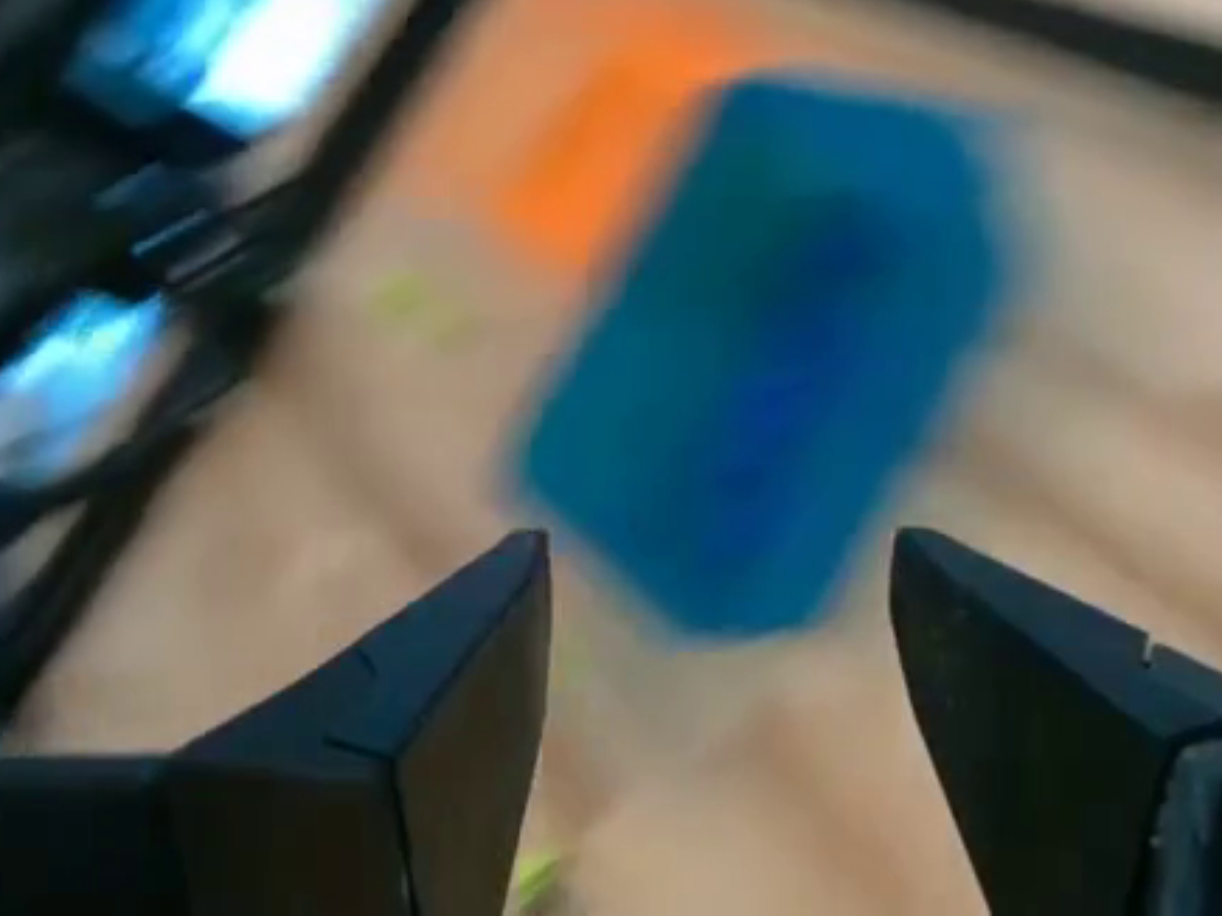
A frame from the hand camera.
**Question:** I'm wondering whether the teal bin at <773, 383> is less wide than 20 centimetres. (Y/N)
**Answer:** Y.

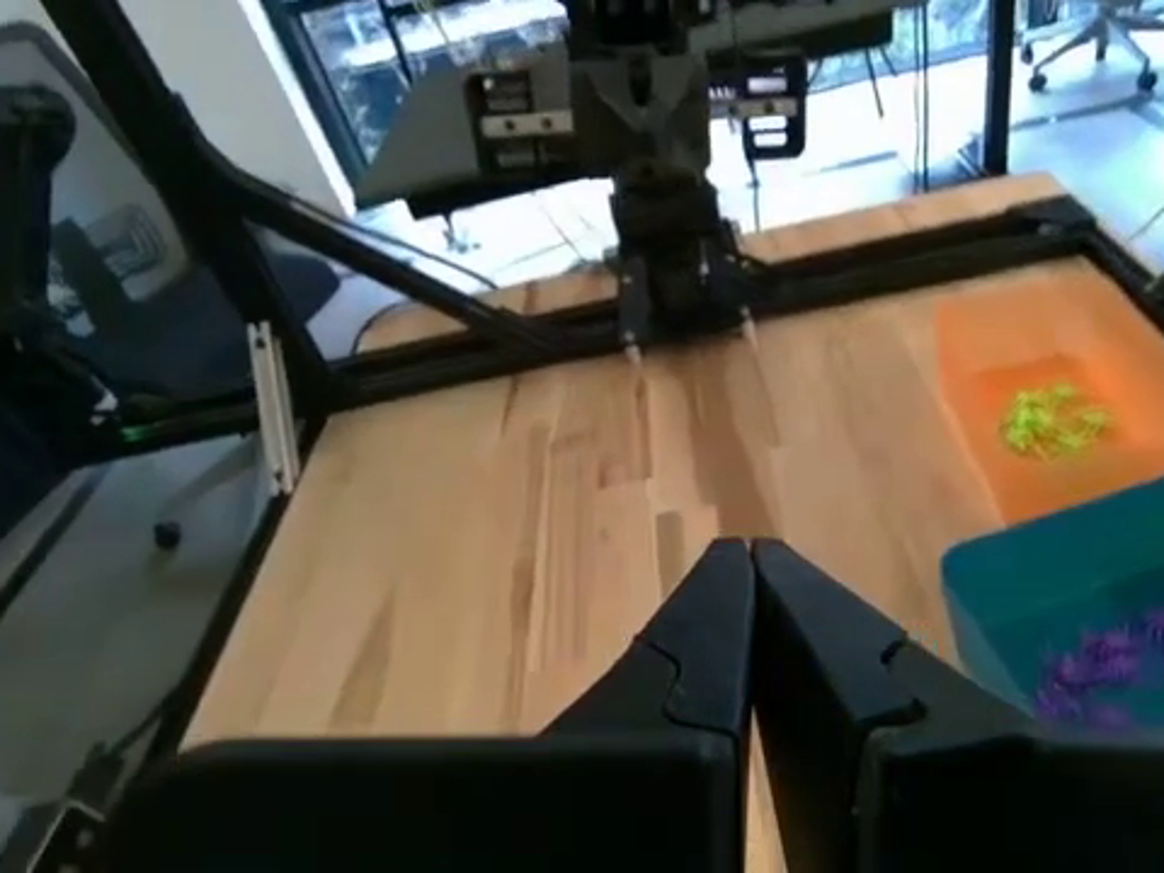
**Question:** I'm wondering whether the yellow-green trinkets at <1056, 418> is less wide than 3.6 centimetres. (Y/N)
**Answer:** N.

